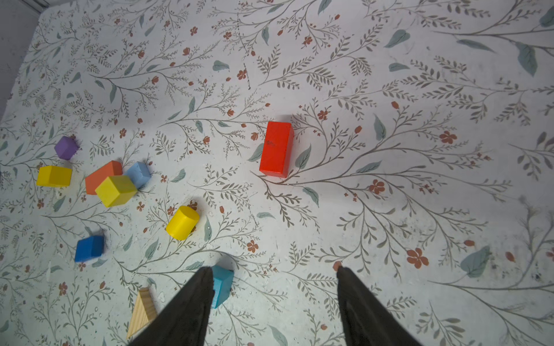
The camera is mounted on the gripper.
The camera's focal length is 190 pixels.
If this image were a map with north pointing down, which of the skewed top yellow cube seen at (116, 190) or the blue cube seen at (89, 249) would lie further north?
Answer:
the blue cube
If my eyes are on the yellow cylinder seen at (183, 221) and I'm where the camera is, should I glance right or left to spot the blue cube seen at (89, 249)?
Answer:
left
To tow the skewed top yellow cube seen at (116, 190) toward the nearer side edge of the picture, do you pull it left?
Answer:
yes
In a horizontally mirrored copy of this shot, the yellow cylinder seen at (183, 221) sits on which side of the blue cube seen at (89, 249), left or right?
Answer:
left
